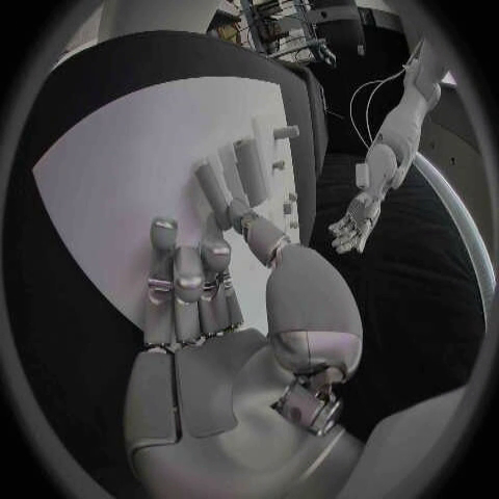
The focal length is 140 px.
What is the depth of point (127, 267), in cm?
7.7
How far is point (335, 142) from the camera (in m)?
1.70
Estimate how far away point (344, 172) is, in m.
1.46
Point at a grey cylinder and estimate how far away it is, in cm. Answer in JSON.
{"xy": [246, 153], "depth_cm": 12.7}
